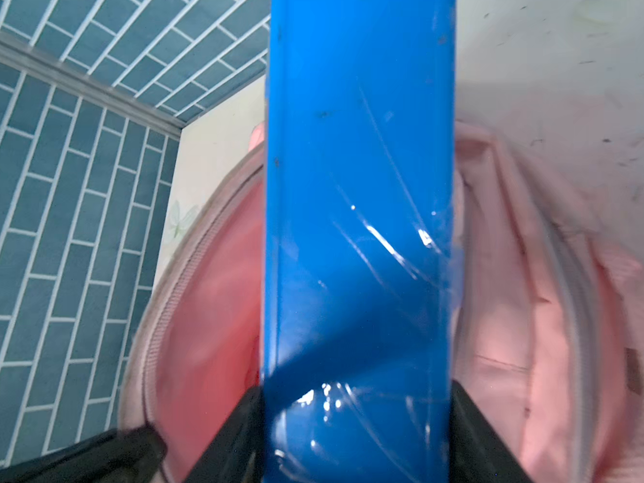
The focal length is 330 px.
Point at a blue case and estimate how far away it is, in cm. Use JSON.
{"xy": [355, 367], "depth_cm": 8.2}
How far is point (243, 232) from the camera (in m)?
0.172
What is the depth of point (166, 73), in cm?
62.3
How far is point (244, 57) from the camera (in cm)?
58.1
